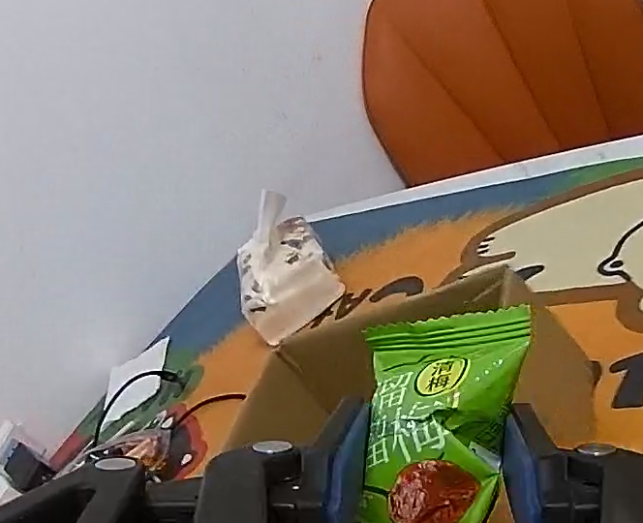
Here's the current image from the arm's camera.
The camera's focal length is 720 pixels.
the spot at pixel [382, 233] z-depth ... 71 centimeters
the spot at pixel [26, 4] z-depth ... 82 centimeters
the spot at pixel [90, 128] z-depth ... 88 centimeters
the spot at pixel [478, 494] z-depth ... 12 centimeters
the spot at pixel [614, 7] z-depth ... 91 centimeters
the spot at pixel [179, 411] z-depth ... 68 centimeters
